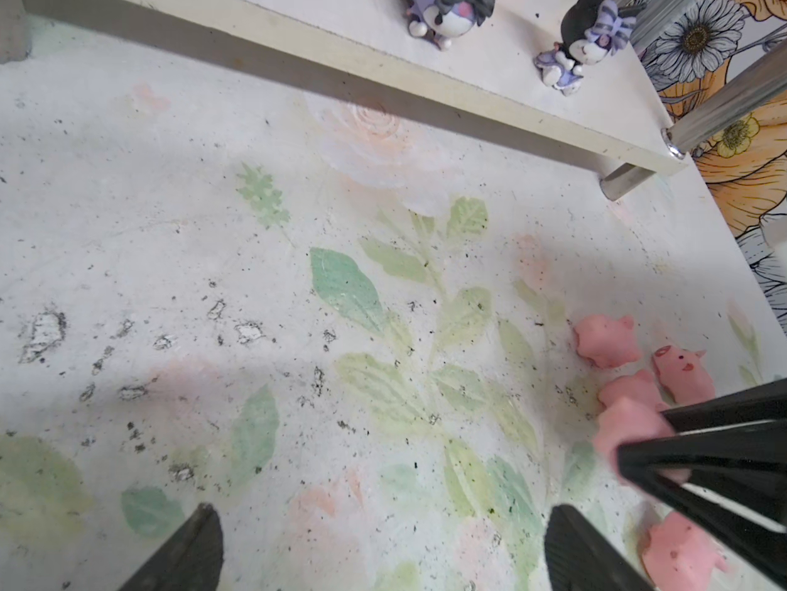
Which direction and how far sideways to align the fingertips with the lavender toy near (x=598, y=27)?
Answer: right: 5.1 inches
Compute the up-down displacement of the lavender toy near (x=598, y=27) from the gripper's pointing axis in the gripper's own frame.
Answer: up: 4.2 inches
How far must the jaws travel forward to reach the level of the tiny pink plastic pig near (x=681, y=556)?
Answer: roughly 3.4 inches
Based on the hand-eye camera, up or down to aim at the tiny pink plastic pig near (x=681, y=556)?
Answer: down
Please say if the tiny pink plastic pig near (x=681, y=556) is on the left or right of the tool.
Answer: right
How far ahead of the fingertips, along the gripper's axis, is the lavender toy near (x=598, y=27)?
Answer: roughly 8.9 inches
